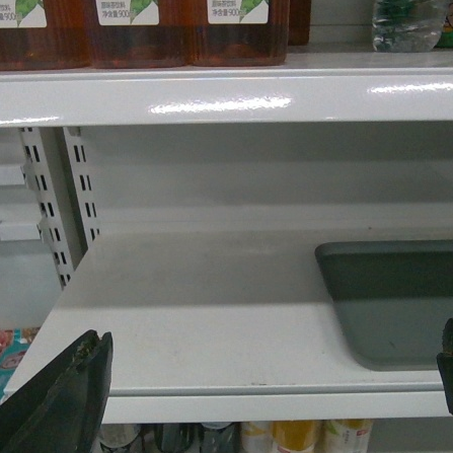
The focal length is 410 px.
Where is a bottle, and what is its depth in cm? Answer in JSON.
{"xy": [218, 437], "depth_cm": 59.5}
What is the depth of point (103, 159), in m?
0.638
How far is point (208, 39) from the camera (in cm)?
26.7
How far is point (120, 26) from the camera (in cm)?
26.0
